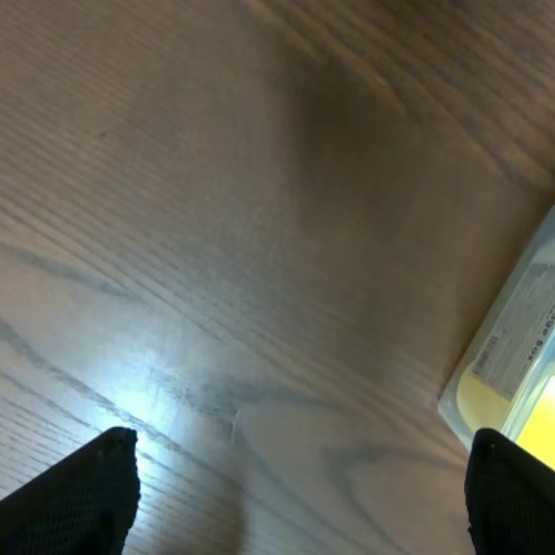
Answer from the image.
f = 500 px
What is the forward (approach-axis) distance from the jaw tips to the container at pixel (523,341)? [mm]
152 mm
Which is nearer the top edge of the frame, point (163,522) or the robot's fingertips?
the robot's fingertips
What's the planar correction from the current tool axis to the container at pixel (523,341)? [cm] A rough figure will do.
12 cm right / 7 cm down
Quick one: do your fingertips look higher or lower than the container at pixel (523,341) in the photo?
lower
